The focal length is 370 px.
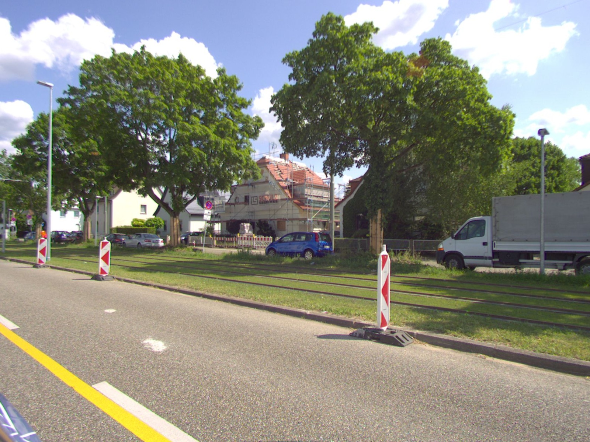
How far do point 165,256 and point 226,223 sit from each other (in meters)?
20.0

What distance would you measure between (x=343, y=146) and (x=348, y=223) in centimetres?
1505

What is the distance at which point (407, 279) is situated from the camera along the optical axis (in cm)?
1190

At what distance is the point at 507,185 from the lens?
67.3ft

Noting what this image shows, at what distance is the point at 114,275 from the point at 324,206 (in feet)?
90.6

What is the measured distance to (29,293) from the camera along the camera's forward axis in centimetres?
842

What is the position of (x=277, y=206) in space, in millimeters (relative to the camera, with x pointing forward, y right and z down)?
(37965, -1860, -1481)

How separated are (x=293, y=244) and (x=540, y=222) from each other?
1100 cm

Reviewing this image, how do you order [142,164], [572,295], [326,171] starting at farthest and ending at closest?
[142,164] > [326,171] > [572,295]

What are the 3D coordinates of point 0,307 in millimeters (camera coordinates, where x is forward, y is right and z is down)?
(6879, -5555, 1579)

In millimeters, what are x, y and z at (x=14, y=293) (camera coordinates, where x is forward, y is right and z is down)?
(8487, -6544, 1652)

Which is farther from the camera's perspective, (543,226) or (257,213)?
(257,213)

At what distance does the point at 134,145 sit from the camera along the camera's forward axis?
23.7 m

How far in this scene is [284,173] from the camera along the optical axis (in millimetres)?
42257

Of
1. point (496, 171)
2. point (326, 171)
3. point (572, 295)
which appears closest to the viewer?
point (572, 295)

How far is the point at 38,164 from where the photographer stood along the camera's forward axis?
33.8m

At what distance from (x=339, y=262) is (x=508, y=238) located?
20.7ft

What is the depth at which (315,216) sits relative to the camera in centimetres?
3942

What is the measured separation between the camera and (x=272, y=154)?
39.0 m

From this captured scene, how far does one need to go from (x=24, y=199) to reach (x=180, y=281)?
51561 mm

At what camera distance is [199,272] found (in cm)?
1417

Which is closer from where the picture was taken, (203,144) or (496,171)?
(496,171)

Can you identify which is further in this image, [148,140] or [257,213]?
[257,213]
